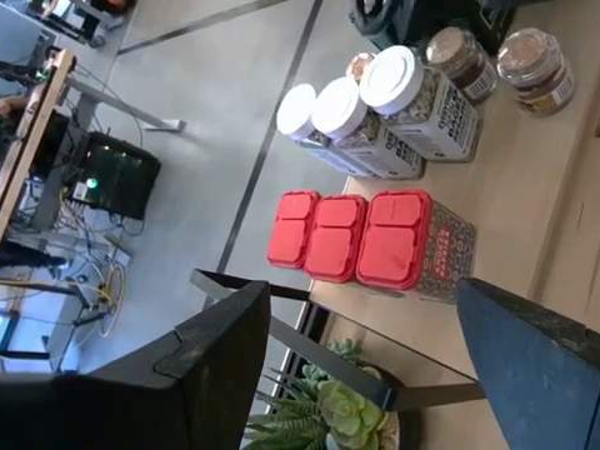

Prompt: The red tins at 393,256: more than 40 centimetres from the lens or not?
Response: no

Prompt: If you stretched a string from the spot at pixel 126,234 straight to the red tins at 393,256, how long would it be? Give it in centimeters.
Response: About 311 centimetres, straight-line.

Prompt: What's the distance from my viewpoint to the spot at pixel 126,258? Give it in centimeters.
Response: Around 303 centimetres.

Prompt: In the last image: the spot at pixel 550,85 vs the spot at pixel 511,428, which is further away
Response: I think the spot at pixel 550,85.

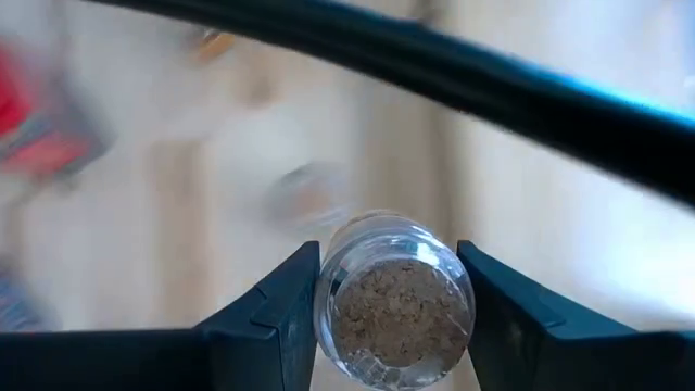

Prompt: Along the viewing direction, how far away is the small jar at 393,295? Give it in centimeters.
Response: Looks like 7 centimetres.

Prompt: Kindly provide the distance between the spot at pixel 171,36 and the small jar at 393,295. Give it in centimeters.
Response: The distance is about 26 centimetres.

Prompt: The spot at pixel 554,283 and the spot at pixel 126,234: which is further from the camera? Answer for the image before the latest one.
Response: The spot at pixel 126,234 lies farther out.

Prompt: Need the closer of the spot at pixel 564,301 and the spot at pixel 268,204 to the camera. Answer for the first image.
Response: That would be the spot at pixel 564,301.

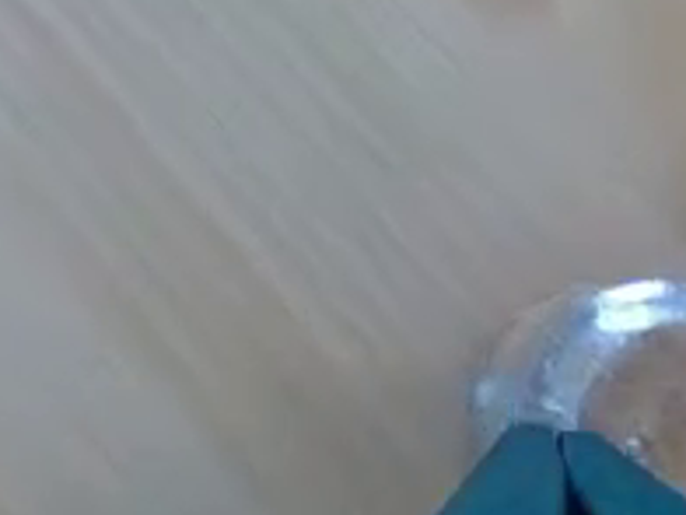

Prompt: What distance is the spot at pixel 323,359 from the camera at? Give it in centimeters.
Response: Approximately 19 centimetres.

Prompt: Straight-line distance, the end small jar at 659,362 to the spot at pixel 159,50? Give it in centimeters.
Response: Roughly 11 centimetres.

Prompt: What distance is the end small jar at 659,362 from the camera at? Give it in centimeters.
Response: Roughly 13 centimetres.

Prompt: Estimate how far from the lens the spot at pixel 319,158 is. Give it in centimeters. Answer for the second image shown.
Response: 26 centimetres.

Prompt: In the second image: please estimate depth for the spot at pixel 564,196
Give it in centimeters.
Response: 23 centimetres or so.

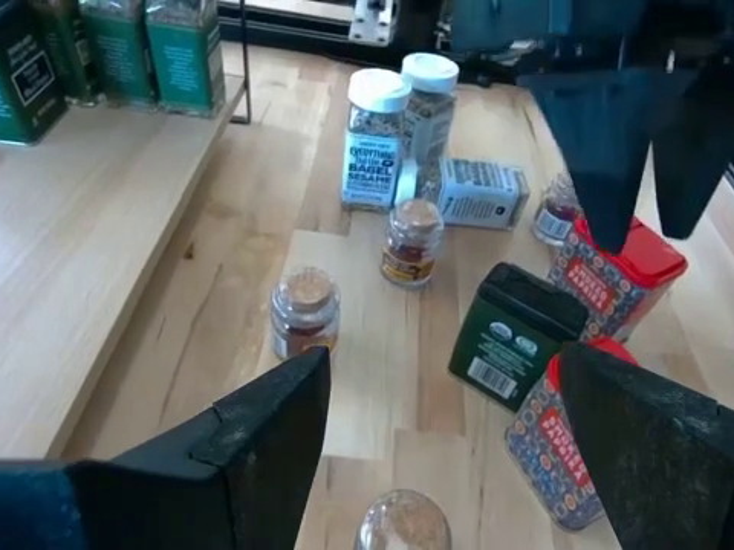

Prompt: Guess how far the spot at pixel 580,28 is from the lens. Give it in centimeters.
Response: Estimated at 13 centimetres.

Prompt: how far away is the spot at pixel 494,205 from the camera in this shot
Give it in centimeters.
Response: Its depth is about 41 centimetres.

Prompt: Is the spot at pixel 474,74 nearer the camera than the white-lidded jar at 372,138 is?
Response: no

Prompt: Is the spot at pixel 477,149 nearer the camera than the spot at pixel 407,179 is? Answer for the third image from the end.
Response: yes

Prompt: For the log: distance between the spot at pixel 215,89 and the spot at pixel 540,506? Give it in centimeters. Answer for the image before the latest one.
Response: About 13 centimetres.

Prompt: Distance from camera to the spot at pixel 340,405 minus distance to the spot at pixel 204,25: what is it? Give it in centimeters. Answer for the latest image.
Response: Something like -7 centimetres.

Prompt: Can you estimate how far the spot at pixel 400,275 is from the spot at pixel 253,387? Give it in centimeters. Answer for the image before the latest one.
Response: About 3 centimetres, straight-line.

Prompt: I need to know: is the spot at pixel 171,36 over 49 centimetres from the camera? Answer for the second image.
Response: no

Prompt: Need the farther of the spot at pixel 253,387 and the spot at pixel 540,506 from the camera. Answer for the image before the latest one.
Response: Looks like the spot at pixel 253,387.

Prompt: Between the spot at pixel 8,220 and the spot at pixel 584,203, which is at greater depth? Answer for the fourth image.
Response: Looks like the spot at pixel 8,220.

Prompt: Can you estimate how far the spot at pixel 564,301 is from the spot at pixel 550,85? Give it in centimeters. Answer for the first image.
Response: roughly 16 centimetres

